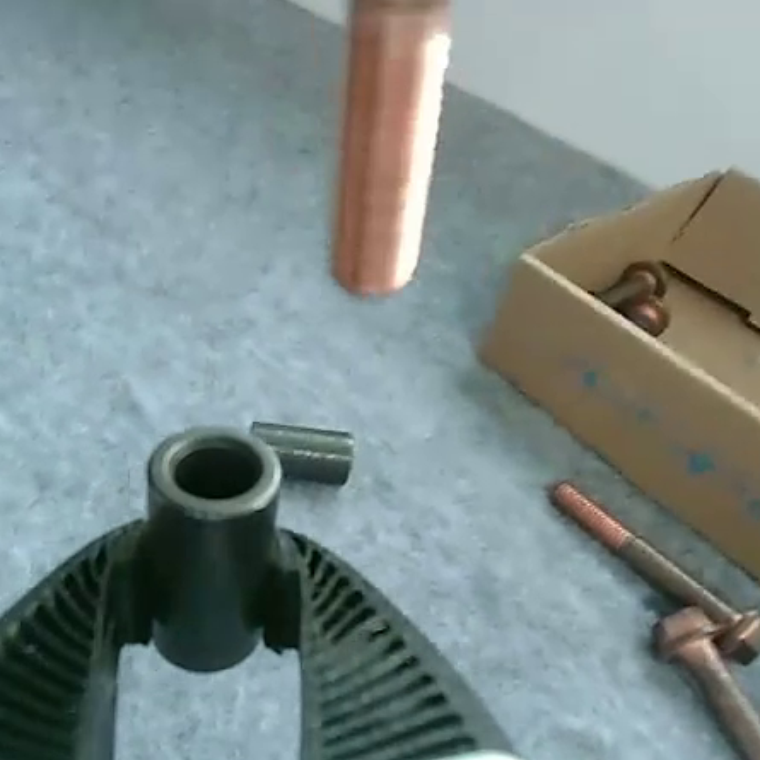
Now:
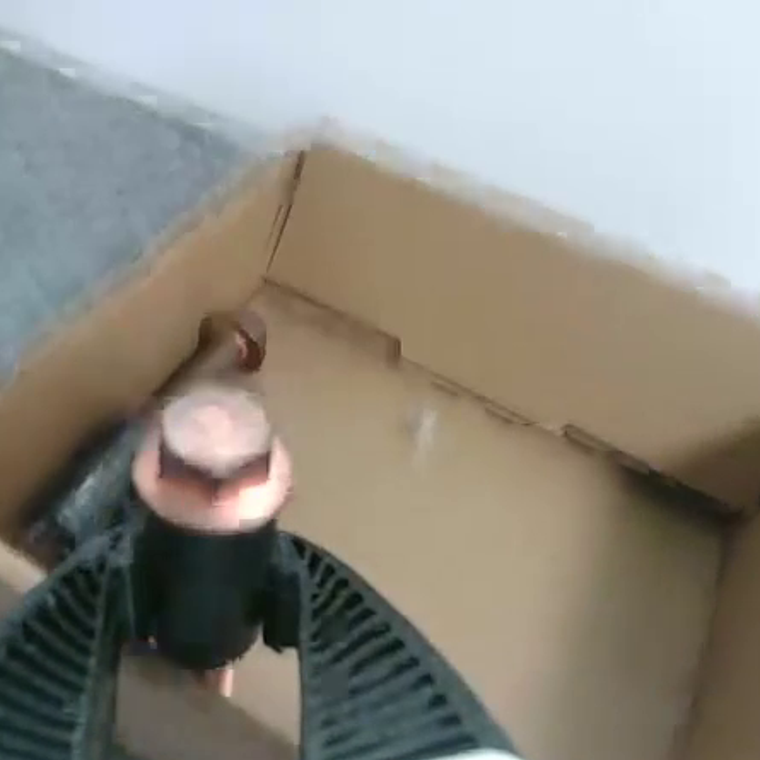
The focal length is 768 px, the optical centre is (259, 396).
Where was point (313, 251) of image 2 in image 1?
[703, 246]
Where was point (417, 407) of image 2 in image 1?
[758, 351]
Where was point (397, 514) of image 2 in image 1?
[738, 395]
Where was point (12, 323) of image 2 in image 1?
[497, 249]
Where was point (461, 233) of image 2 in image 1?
out of view
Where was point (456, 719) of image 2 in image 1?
on the gripper
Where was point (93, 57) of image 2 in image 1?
[546, 124]
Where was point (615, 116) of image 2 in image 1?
out of view
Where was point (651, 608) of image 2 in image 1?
out of view
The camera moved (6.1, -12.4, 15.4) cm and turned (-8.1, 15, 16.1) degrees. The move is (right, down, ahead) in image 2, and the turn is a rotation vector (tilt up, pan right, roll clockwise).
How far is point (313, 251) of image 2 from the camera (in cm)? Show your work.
In image 1: (703, 246)
Lens distortion: small
With the camera's turn undone = (703, 246) rotated by (8.1, -15, -16.1) degrees = (413, 65)
Disparity in y = 65 - 251 = -186 px
Pixels from centre = 65 - 396 = -331 px
Depth = (focal length * move down - pixels from centre * move ahead) / disparity = (768 * (-12.4) - (-331) * 15.4) / (-186) = (-9523.2 - (-5097.4)) / (-186) = -4425.8 / (-186) = 23.8 cm
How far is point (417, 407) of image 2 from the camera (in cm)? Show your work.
In image 1: (758, 351)
Lens distortion: small
With the camera's turn undone = (758, 351) rotated by (8.1, -15, -16.1) degrees = (478, 154)
Disparity in y = 154 - 407 = -253 px
Pixels from centre = 154 - 396 = -242 px
Depth = (focal length * move down - pixels from centre * move ahead) / disparity = (768 * (-12.4) - (-242) * 15.4) / (-253) = (-9523.2 - (-3726.8)) / (-253) = -5796.4 / (-253) = 22.9 cm
